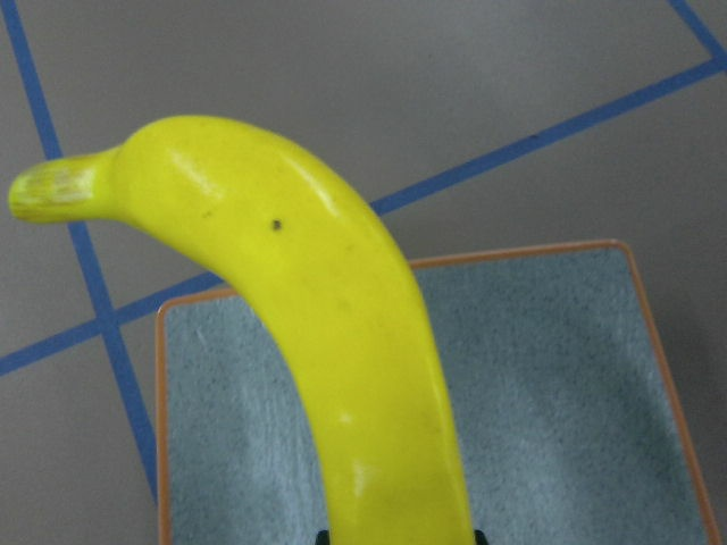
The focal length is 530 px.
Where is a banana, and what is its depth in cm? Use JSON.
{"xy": [218, 187], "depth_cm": 12.4}
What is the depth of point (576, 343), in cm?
22.8
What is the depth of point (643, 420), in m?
0.217
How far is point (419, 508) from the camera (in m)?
0.116
